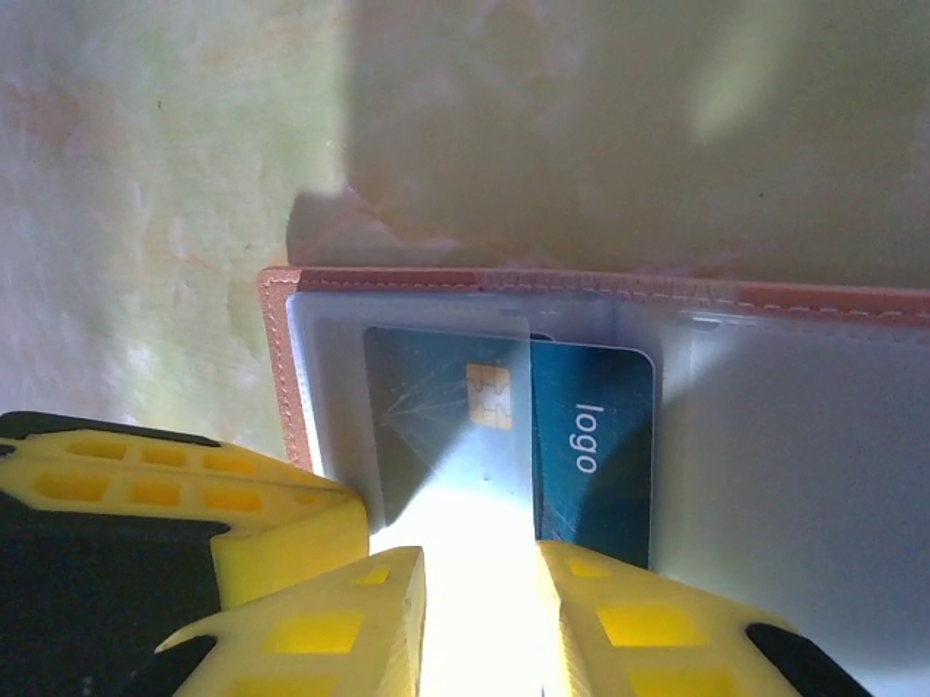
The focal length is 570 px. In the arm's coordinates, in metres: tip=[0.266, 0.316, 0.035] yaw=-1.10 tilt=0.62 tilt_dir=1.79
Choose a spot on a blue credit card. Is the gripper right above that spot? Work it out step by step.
Blue credit card: pixel (451, 392)
Where the gripper would land: (517, 533)
Offset right in the image: about -0.013 m
Offset up in the image: about 0.025 m
Image right, in the arm's axes = (cos(yaw), sin(yaw)) = (cos(-1.10), sin(-1.10)) = (0.454, -0.891)
Image up, in the arm's axes = (-sin(yaw), cos(yaw)) = (0.891, 0.454)
Move = offset right * image right + offset up * image up = -0.013 * (0.454, -0.891) + 0.025 * (0.891, 0.454) = (0.016, 0.023) m
New position = tip + move = (0.266, 0.316) + (0.016, 0.023) = (0.282, 0.339) m
Length of the move = sqrt(0.016^2 + 0.023^2) = 0.028 m
Lined up (within 0.02 m)? 0.028 >= 0.02, so no
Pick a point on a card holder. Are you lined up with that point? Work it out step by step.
Card holder: pixel (792, 478)
Where the gripper would land: (517, 533)
Offset right in the image: about 0.041 m
Offset up in the image: about 0.018 m
Image right, in the arm's axes = (cos(yaw), sin(yaw)) = (cos(-1.10), sin(-1.10)) = (0.454, -0.891)
Image up, in the arm's axes = (-sin(yaw), cos(yaw)) = (0.891, 0.454)
Move = offset right * image right + offset up * image up = 0.041 * (0.454, -0.891) + 0.018 * (0.891, 0.454) = (0.035, -0.028) m
New position = tip + move = (0.266, 0.316) + (0.035, -0.028) = (0.301, 0.288) m
Length of the move = sqrt(0.035^2 + (-0.028)^2) = 0.045 m
Lined up (within 0.02 m)? 0.045 >= 0.02, so no
